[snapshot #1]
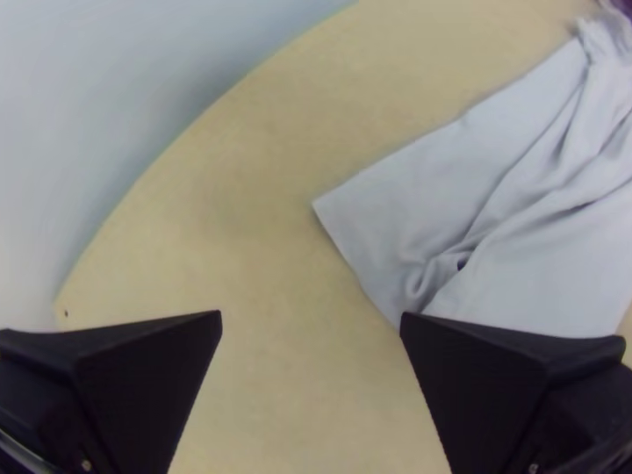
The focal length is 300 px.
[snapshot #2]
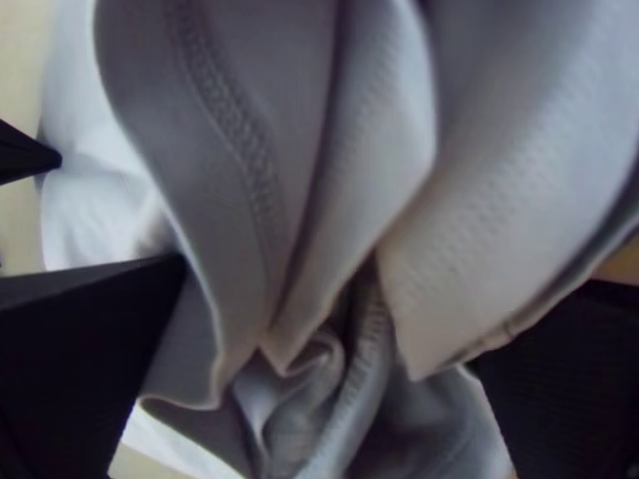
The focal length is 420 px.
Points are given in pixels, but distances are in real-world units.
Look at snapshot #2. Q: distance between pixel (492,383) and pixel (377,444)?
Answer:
around 1.6 inches
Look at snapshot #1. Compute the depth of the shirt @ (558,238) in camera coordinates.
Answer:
around 7.1 inches
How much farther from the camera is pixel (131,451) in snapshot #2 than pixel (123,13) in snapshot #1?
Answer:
5.6 inches
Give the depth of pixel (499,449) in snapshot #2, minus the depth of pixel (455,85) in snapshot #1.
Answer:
-4.7 inches
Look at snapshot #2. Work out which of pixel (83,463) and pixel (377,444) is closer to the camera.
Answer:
pixel (83,463)
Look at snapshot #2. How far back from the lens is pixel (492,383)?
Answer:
around 3.4 inches
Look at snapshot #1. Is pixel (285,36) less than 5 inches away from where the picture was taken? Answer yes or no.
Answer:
no
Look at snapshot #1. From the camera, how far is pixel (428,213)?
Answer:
around 8.0 inches
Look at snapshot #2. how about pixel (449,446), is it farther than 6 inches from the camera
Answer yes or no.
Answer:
no
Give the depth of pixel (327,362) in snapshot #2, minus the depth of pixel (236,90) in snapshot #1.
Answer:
-6.2 inches
